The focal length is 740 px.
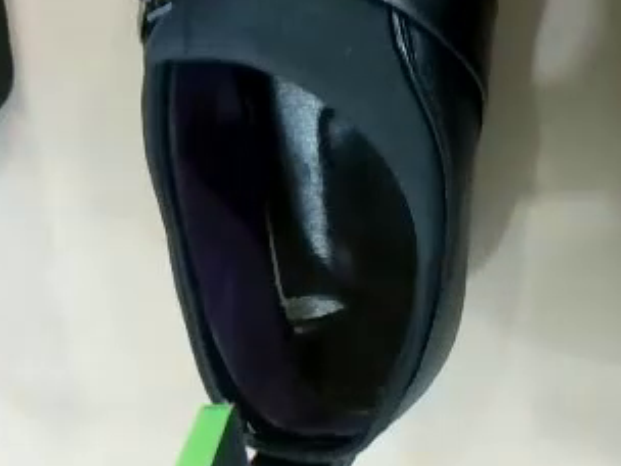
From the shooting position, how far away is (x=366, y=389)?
0.184 m

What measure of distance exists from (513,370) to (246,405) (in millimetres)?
118

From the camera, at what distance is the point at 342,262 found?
19.2 centimetres

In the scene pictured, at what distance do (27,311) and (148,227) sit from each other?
9.8cm

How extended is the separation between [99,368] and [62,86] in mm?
137

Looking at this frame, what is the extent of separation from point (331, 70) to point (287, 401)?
0.094 metres

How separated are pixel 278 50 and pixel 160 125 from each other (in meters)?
0.043

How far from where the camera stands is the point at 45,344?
343mm

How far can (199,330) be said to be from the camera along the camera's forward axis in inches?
7.13

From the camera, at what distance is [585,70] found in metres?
0.199

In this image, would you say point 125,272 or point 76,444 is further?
point 76,444

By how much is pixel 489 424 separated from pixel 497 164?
0.109m

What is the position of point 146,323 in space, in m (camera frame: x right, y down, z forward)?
(-0.070, 0.038, 0.310)

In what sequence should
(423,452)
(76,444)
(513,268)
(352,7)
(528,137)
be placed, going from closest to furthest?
1. (352,7)
2. (528,137)
3. (513,268)
4. (423,452)
5. (76,444)

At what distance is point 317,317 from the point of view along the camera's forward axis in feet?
0.650

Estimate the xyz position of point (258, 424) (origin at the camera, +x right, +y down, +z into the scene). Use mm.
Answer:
(-14, 47, 180)

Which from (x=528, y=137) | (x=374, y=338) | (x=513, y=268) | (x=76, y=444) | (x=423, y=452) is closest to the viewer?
(x=374, y=338)

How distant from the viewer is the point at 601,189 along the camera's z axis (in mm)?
215

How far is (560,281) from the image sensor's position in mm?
235

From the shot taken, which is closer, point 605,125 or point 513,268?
point 605,125

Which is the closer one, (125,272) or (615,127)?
(615,127)

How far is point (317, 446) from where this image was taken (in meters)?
0.172

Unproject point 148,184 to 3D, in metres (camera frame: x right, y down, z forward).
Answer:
(-0.061, -0.017, 0.274)
